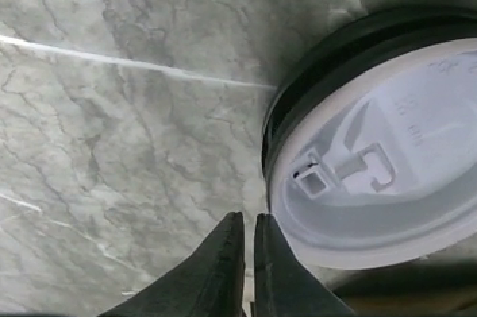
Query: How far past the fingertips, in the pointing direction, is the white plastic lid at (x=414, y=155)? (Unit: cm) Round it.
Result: 3 centimeters
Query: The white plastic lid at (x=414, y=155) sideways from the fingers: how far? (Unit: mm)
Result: 54 millimeters right
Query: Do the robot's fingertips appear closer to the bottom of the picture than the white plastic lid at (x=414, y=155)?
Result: yes
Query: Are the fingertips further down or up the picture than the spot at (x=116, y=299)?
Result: up
